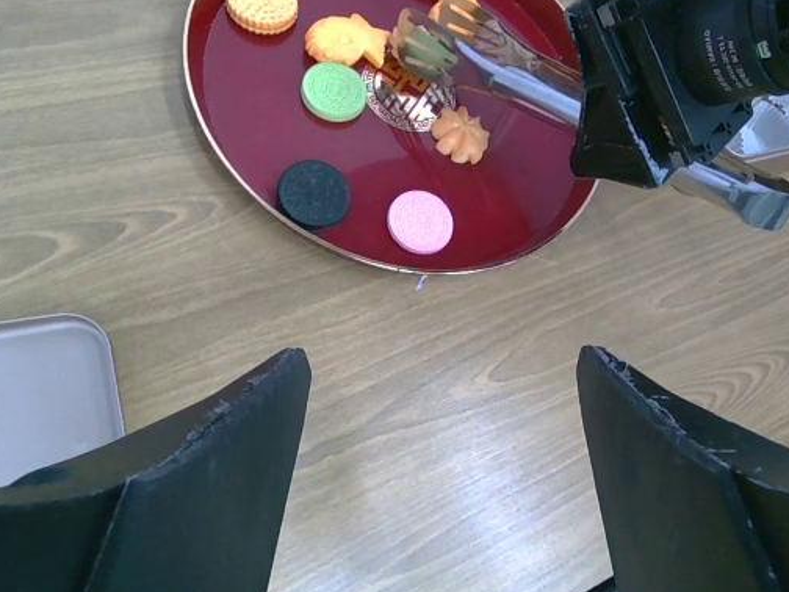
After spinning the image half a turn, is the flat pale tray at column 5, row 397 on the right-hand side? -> yes
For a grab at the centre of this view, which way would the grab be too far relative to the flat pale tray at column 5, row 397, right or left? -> right
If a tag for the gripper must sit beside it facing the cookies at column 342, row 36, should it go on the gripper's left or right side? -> left
